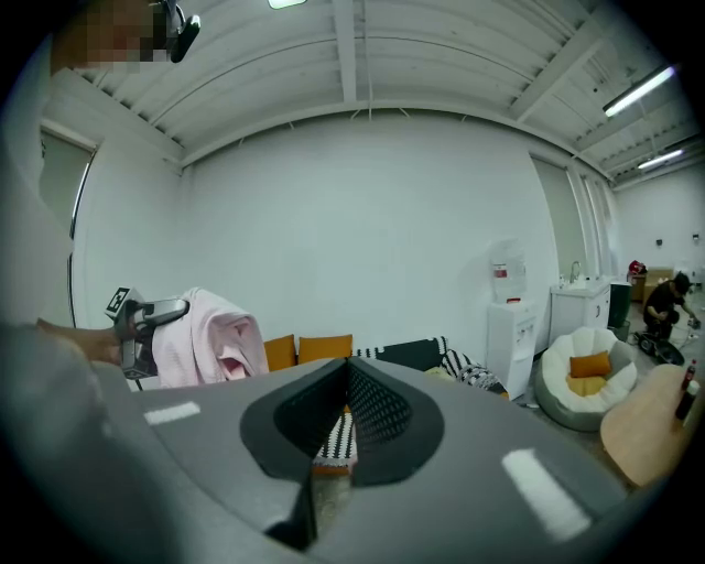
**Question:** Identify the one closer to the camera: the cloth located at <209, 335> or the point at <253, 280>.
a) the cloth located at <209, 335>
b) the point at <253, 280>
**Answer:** a

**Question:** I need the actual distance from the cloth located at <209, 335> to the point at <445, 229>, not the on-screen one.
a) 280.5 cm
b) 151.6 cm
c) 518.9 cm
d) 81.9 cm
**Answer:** b

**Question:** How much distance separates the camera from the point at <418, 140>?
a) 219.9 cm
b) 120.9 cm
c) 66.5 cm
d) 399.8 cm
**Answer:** b

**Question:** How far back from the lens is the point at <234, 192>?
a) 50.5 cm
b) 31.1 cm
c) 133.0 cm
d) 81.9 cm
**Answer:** c

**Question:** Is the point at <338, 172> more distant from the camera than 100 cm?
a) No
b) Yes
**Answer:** b

